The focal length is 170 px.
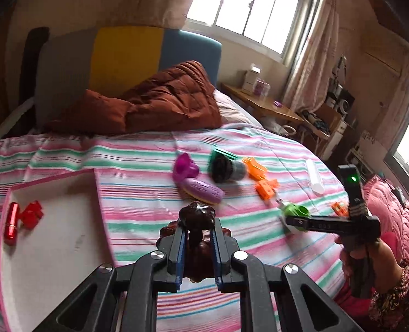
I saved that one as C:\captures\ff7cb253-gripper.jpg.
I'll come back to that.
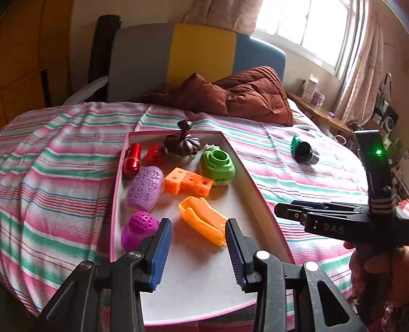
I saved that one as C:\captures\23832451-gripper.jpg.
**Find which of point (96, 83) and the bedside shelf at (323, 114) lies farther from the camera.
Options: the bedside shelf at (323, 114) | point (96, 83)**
the bedside shelf at (323, 114)

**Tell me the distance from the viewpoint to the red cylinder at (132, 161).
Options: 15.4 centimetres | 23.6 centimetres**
23.6 centimetres

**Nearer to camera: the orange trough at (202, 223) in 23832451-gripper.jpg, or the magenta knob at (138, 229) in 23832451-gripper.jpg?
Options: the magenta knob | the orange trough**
the magenta knob

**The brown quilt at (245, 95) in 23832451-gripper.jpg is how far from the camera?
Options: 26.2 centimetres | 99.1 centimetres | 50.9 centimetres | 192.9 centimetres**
50.9 centimetres

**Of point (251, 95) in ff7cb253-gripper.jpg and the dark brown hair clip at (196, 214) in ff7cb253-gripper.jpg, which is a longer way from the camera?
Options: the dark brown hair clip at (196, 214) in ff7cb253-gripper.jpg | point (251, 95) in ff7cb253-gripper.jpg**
point (251, 95) in ff7cb253-gripper.jpg

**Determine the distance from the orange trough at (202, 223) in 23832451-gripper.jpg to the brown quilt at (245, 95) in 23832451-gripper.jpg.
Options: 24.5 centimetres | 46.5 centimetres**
46.5 centimetres

